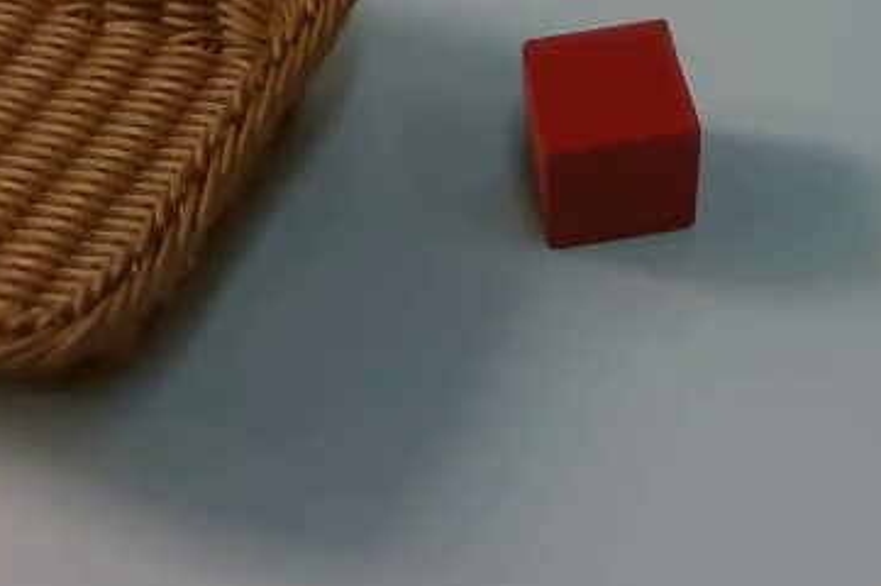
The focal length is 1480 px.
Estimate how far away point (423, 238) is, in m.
0.500
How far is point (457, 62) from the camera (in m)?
0.554
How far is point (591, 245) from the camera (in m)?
0.493
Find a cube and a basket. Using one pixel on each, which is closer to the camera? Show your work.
Cube: pixel (608, 103), depth ~ 46.8 cm
Basket: pixel (28, 42), depth ~ 54.8 cm
Depths: 46.8 < 54.8
Closer: cube
